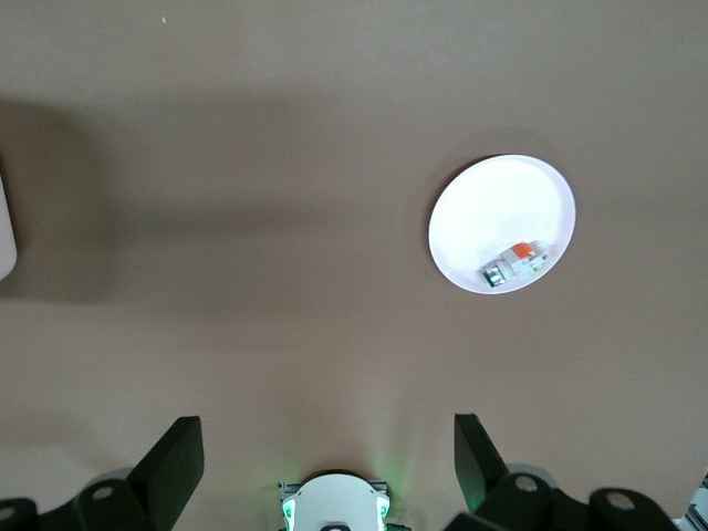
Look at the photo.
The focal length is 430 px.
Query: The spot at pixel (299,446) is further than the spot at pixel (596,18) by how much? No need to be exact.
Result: Around 10 inches
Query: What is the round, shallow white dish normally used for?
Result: Serving or holding food
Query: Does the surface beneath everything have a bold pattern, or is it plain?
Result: It is plain
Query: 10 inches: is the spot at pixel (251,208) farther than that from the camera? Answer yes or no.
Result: Yes
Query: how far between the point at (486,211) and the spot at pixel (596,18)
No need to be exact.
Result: Around 9 inches
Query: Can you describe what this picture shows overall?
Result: A plain, greyish-beige surface holds a round white plate with a small part that is clear and white with a bit of orange. Black gripper fingers reach in from the bottom corners, with a white device glowing green between them. Part of another white object shows at the left edge, and soft shadows fall across the surface.
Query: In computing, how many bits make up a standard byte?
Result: Eight
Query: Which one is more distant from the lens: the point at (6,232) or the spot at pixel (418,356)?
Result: The spot at pixel (418,356)
